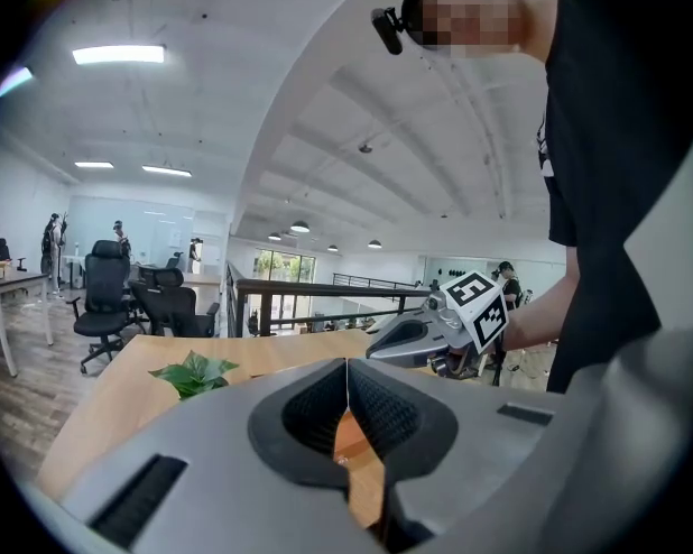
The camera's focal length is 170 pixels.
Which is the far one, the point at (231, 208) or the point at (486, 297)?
The point at (231, 208)
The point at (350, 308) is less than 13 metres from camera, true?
Yes
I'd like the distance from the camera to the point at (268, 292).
~0.91 metres
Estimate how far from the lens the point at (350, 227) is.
~6.83 metres
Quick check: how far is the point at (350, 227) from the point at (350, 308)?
~3.32 metres
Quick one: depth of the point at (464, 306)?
~0.18 metres
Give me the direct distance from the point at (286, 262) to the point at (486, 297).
~6.54 metres
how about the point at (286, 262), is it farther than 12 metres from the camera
No
